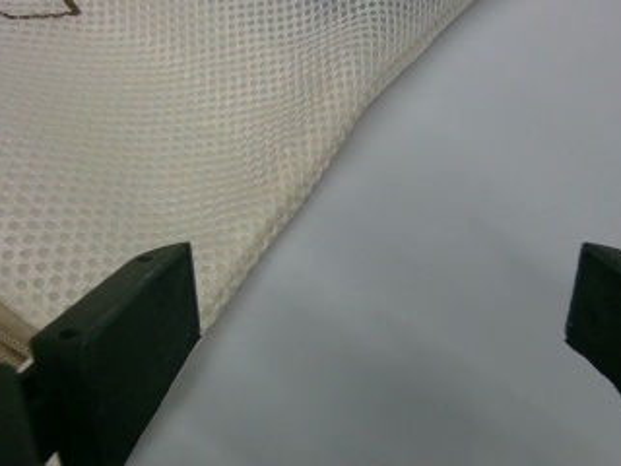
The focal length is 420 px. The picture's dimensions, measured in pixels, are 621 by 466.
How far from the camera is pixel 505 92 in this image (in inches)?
7.49

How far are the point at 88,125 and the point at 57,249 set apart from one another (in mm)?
50

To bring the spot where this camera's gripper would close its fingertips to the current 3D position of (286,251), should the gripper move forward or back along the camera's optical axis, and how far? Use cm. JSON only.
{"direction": "forward", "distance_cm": 2.8}

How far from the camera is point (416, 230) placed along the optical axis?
149mm

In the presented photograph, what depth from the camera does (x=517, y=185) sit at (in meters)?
0.165

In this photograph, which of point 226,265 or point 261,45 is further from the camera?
point 261,45

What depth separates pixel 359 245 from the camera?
0.472 feet

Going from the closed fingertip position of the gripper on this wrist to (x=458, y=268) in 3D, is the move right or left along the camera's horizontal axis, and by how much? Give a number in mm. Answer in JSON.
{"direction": "right", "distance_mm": 34}

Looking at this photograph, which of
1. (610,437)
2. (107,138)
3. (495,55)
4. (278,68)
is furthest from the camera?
(495,55)

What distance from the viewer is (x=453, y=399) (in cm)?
12.4

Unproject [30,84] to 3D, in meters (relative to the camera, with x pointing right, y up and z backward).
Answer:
(-0.099, 0.053, -0.158)

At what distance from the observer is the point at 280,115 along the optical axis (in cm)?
16.6

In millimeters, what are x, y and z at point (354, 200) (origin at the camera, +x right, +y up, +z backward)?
(16, 12, -152)

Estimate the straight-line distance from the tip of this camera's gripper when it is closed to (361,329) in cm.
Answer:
3.1

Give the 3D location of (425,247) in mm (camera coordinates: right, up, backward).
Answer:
(41, -5, -146)

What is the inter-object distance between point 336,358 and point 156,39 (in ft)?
0.472

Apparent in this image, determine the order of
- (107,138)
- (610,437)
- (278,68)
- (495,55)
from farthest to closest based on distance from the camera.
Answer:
(495,55)
(278,68)
(107,138)
(610,437)

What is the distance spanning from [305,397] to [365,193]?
0.073m

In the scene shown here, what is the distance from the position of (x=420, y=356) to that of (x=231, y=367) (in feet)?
0.187

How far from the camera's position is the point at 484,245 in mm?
150

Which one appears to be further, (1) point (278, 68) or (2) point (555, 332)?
(1) point (278, 68)

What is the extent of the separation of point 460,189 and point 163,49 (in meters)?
0.131

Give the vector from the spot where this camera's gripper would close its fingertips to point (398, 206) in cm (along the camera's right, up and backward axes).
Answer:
(1.4, 1.6, -4.2)

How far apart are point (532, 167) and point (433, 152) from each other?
0.044m

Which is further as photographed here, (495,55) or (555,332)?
(495,55)

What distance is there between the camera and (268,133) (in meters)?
0.162

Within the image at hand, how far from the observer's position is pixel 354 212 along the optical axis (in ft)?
0.490
